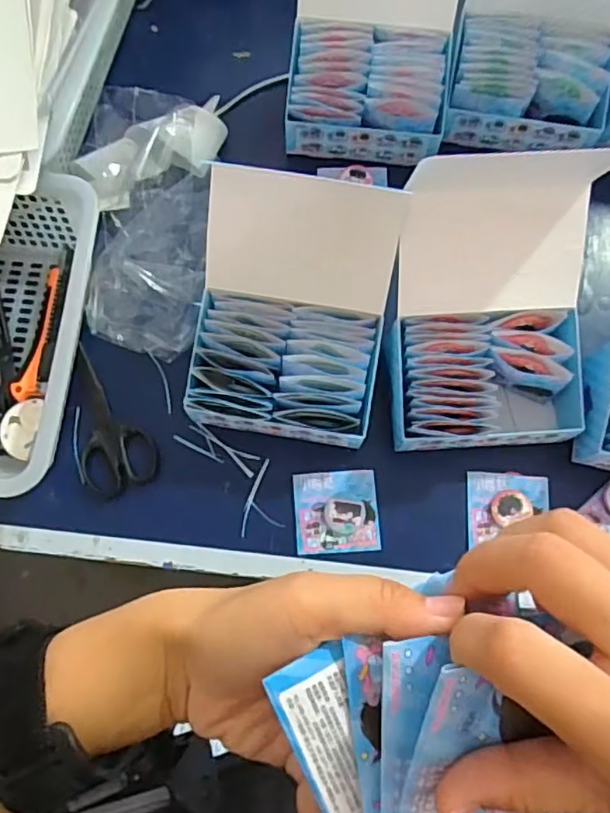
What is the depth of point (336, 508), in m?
0.502
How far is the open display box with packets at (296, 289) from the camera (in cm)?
49.0
